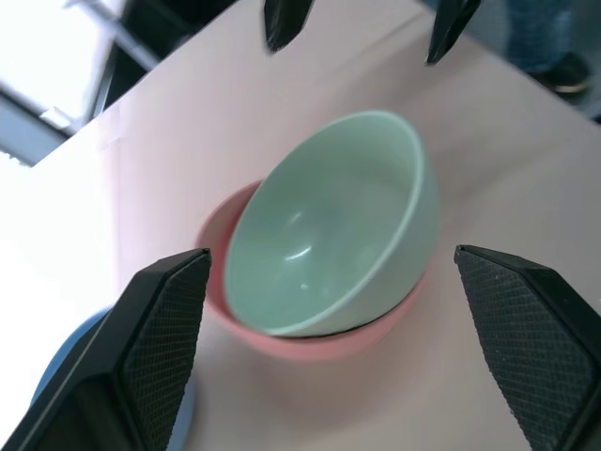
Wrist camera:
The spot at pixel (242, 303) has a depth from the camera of 20.4 centimeters.
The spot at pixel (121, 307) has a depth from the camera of 6.6 centimeters.
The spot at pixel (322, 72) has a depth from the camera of 35.7 centimeters.
